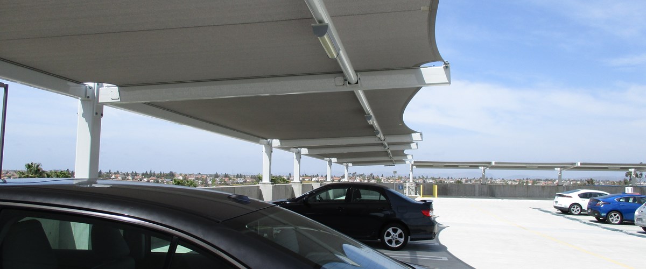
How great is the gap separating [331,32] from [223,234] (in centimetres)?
504

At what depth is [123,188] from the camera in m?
2.54

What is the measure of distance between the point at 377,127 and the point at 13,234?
17870mm

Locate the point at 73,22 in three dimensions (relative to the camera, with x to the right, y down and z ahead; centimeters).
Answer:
(-358, -161, 658)

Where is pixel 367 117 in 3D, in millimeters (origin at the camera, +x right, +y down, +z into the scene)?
(1545, -583, 15781)

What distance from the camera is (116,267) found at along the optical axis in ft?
7.25

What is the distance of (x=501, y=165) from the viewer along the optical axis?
4241cm

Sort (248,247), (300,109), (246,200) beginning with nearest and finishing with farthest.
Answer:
1. (248,247)
2. (246,200)
3. (300,109)

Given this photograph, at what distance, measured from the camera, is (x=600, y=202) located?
19859mm

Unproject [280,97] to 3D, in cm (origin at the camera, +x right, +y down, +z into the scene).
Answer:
(-121, -105, 1312)

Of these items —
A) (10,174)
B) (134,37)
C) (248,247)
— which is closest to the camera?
(248,247)

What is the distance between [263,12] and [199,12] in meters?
0.88

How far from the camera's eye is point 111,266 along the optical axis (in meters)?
2.21

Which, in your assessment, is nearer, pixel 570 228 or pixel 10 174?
pixel 10 174

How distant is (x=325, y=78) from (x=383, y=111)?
19.9 ft

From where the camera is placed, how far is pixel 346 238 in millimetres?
3084

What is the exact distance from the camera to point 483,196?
42.8 metres

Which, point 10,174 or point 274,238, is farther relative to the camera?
point 10,174

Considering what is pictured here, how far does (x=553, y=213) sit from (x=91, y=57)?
23.6m

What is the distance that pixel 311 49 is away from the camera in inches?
330

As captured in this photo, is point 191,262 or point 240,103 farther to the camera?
point 240,103

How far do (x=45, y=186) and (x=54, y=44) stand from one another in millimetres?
6232

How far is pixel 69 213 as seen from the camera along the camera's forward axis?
84.3 inches
